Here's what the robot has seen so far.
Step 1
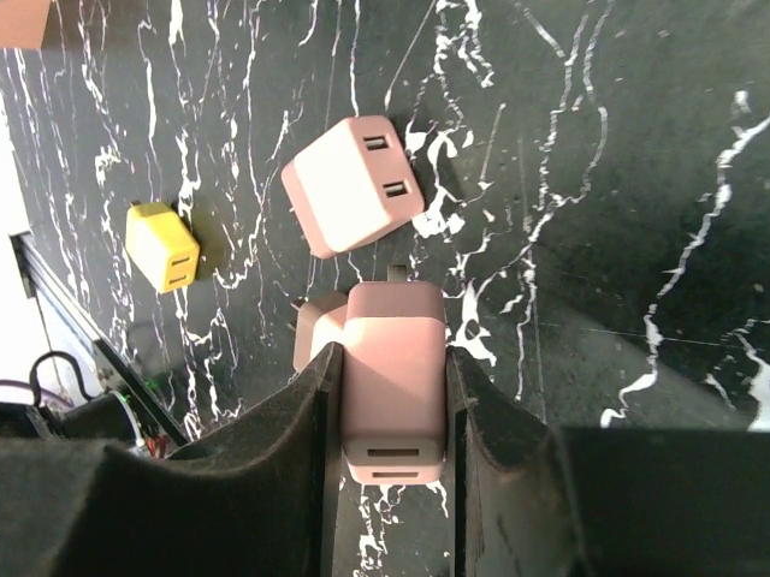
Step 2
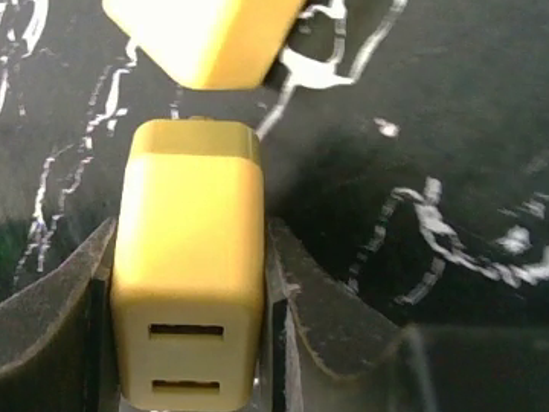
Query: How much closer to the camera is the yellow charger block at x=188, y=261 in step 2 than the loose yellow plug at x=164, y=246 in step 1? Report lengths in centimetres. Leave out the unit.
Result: 20.6
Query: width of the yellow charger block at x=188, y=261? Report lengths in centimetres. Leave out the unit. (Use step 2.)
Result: 2.6
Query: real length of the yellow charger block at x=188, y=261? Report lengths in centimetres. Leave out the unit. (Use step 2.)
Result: 5.7
